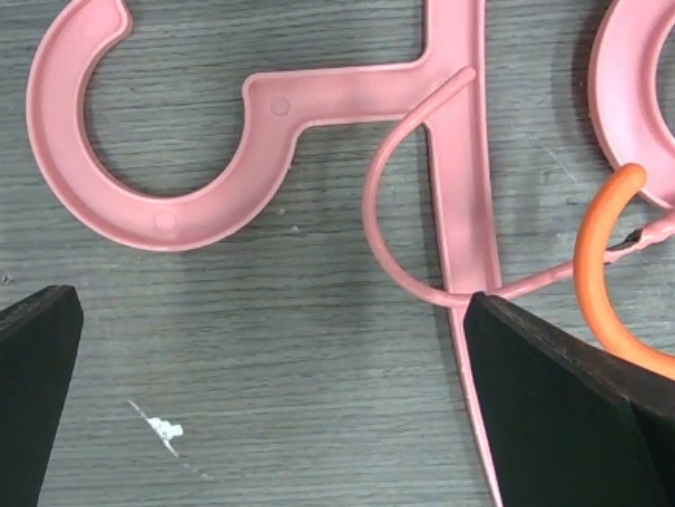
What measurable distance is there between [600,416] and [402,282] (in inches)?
4.16

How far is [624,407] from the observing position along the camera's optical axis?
86mm

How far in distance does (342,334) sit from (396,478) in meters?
0.050

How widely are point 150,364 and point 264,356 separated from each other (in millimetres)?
36

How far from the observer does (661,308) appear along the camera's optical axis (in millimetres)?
206

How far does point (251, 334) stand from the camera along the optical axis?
20.4 cm

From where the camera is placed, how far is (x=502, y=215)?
7.85 inches

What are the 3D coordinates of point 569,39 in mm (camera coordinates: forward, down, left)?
(190, -60, -64)

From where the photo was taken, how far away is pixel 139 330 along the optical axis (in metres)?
0.203

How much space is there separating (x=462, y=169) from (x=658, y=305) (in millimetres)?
72

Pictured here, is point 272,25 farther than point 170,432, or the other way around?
point 170,432

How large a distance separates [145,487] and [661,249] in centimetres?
17.4

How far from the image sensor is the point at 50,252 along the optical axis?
197 mm

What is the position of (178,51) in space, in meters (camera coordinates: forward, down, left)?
(0.188, -0.058, 0.046)

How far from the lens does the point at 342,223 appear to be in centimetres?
19.8

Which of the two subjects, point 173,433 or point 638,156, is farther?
point 173,433

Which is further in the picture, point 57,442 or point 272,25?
point 57,442

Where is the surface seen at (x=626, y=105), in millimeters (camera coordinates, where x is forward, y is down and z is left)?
(183, -40, -77)

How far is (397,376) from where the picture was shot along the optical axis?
0.207 m

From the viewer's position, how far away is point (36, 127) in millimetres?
185

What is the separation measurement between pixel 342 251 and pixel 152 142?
0.065 meters
